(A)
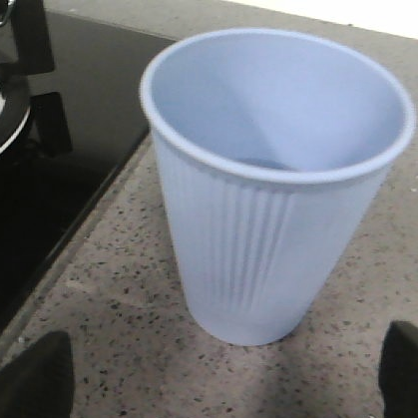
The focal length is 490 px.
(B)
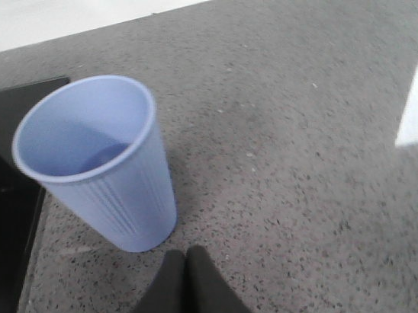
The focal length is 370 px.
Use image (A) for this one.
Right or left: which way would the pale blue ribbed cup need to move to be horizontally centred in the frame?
Left
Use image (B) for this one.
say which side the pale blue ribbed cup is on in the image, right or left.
Left
